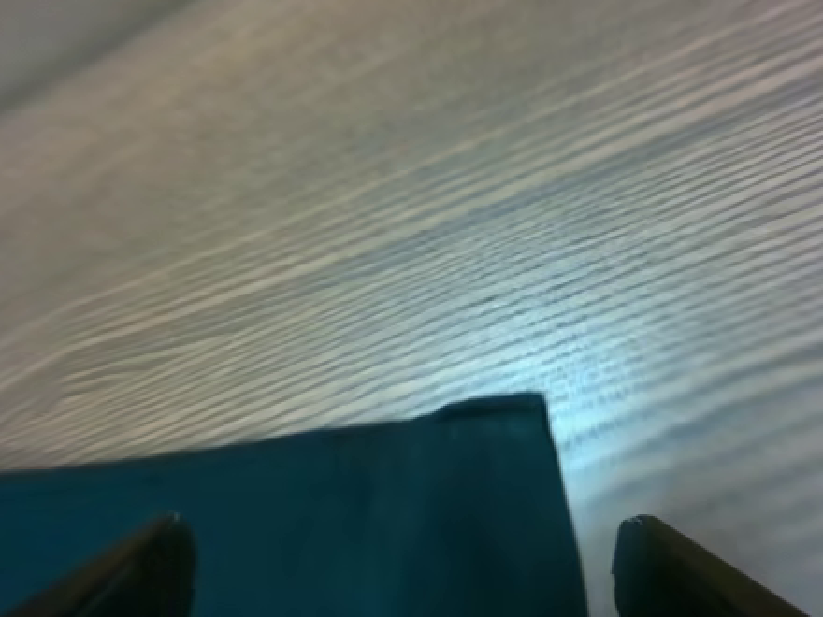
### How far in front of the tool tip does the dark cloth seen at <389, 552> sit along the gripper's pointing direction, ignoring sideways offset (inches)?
around 3.4 inches

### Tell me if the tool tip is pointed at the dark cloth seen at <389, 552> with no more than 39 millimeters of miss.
nope

